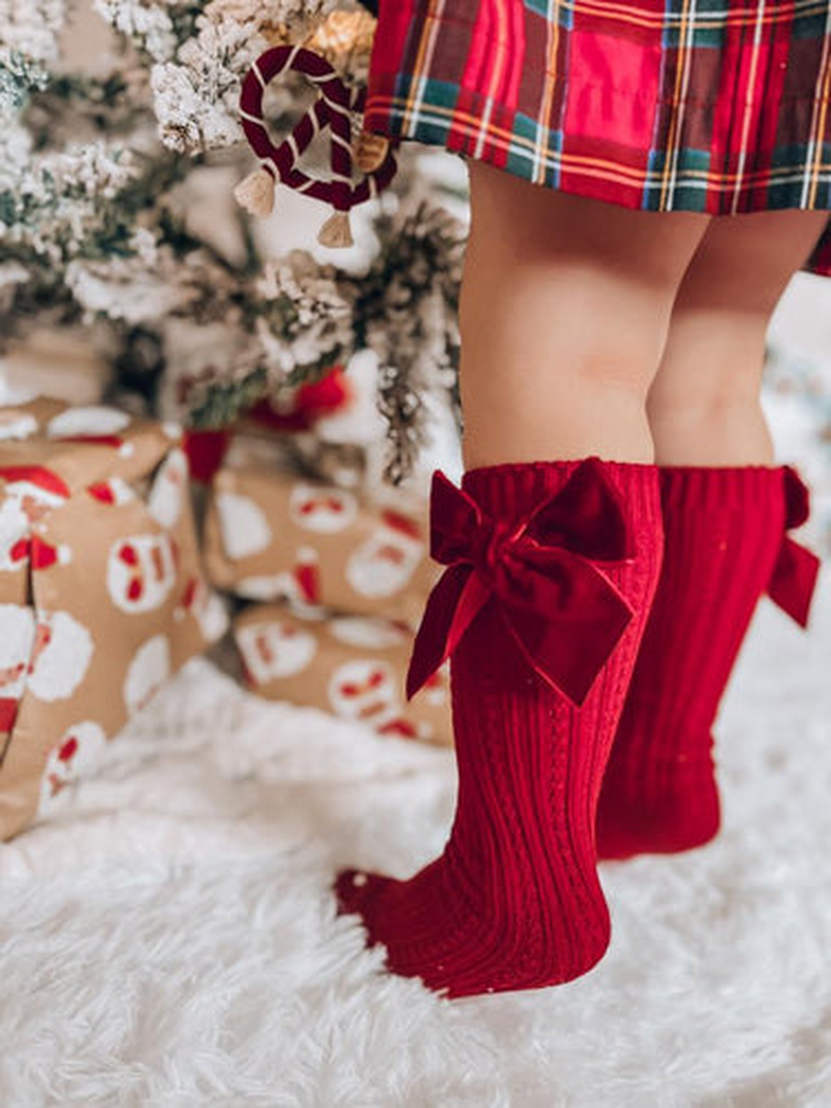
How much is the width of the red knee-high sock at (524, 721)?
Roughly 9.6 cm
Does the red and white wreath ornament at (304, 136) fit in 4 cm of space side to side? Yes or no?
No
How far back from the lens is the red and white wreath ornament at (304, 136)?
Roughly 75.7 cm
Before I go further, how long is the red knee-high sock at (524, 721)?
Roughly 24.5 cm
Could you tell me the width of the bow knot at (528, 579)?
Roughly 9.4 cm
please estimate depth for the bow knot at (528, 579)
Roughly 69.7 cm
